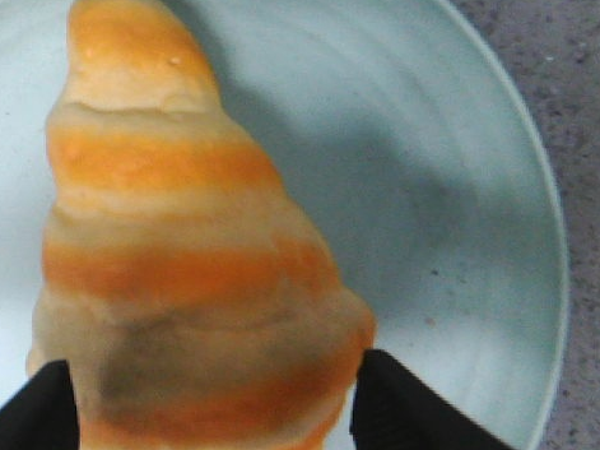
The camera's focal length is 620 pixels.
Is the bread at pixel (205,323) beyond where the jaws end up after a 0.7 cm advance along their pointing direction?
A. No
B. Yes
B

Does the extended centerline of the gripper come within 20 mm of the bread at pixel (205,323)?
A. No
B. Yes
B

